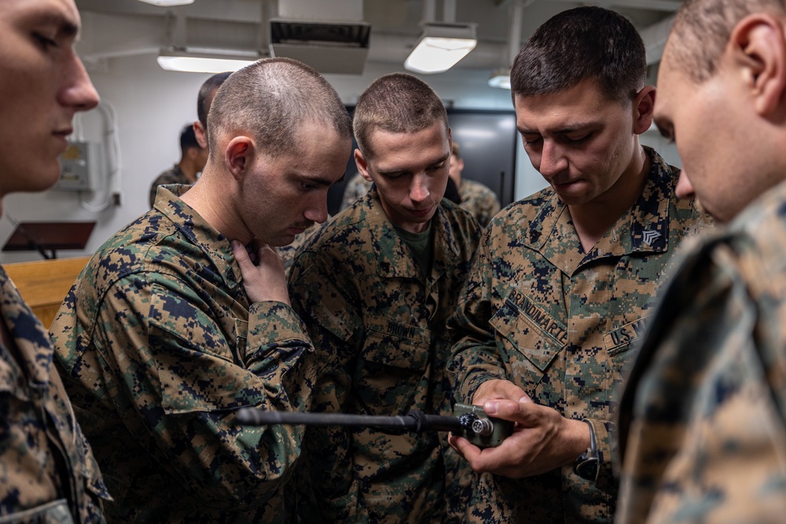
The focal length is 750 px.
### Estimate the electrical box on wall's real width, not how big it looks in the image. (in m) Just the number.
0.28

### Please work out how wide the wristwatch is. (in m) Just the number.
0.03

